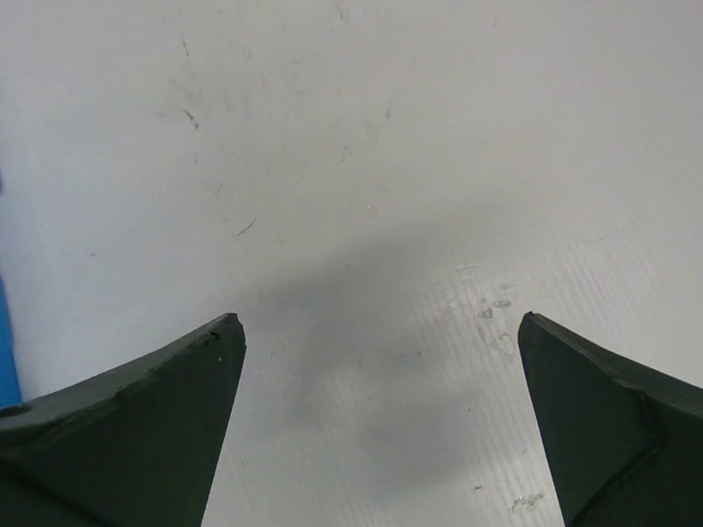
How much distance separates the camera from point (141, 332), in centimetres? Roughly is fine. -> ~25cm
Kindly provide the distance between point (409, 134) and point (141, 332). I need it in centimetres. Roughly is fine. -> ~17cm
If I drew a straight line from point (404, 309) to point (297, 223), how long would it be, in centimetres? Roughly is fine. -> ~7cm
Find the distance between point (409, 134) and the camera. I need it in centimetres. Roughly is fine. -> ~25cm
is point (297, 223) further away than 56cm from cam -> no
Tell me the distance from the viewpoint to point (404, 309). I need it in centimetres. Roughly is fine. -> ~24cm
